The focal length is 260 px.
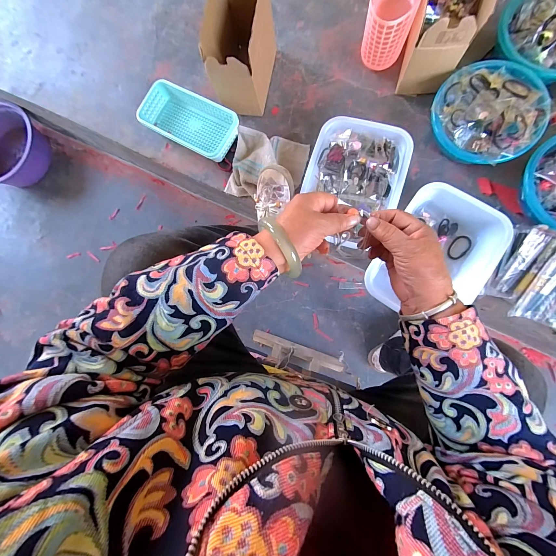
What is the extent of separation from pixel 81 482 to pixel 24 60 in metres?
1.231

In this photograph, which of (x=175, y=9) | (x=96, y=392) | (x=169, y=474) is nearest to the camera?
(x=169, y=474)

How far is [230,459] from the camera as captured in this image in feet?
0.596

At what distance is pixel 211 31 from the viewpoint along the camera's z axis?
553mm

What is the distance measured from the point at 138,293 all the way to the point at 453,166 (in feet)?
2.442

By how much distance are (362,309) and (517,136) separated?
1.750 ft

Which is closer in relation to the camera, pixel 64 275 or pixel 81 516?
pixel 81 516

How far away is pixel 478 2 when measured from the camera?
52.5cm

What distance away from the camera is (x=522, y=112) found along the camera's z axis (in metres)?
0.535

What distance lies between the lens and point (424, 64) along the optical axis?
57.6 centimetres

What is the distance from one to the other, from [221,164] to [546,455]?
0.769 m

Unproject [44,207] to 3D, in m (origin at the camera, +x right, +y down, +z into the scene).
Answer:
(-0.847, -0.257, 0.946)

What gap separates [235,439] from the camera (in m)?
0.197

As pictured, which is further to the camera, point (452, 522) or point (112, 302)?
point (112, 302)

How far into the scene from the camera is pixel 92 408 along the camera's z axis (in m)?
0.194

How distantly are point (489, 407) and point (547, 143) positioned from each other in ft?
2.014

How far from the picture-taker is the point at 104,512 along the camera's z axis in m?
0.143

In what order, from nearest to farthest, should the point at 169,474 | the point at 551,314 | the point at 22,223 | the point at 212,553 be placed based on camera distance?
the point at 212,553
the point at 169,474
the point at 551,314
the point at 22,223

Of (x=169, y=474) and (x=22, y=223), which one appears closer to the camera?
(x=169, y=474)

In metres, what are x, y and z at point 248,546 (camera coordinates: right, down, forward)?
(-0.014, 0.125, 0.121)

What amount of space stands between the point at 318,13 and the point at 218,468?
101.9cm

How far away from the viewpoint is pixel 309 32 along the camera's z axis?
0.711 metres

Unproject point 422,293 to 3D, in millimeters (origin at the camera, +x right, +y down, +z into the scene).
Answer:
(156, 17, 282)
